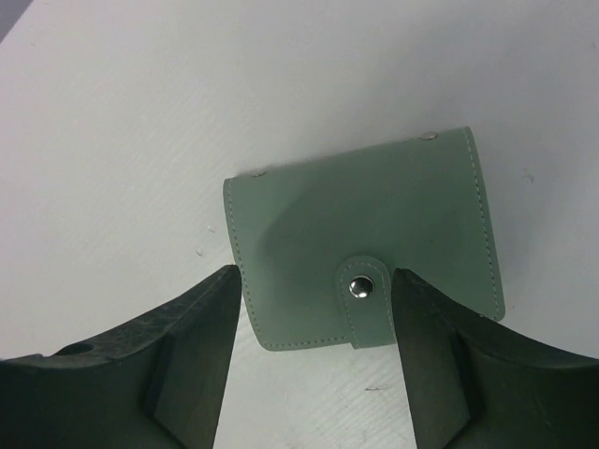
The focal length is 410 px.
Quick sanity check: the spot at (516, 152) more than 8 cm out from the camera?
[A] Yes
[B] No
[A]
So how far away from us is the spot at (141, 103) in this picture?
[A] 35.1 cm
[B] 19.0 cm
[B]
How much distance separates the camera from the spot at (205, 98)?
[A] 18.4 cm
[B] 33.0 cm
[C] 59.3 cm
[A]
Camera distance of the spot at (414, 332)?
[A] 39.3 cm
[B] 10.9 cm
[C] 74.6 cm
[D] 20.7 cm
[B]
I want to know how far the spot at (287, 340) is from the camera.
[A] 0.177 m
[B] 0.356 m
[A]
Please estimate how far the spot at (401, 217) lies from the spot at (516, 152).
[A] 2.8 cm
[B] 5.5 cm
[B]
